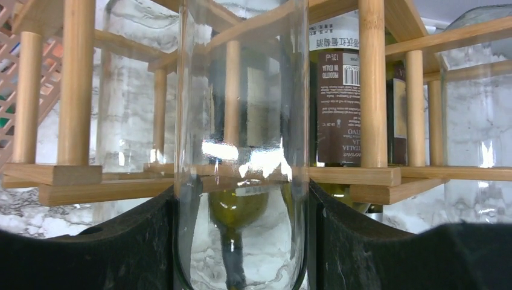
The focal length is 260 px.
Prompt: Would shoving the label at (338,93) rightward bring it closer to the middle of the picture?
(1) no (2) yes
Response: (1) no

Prompt: Would it be wrong to say the wine bottle at (335,108) is in the left half of the picture?
(1) yes (2) no
Response: (1) yes

Prompt: To tap the wine bottle at (335,108) on the edge nearest to the gripper, which edge should the gripper aim for, left or right as seen by the camera?
(1) left (2) right
Response: (1) left

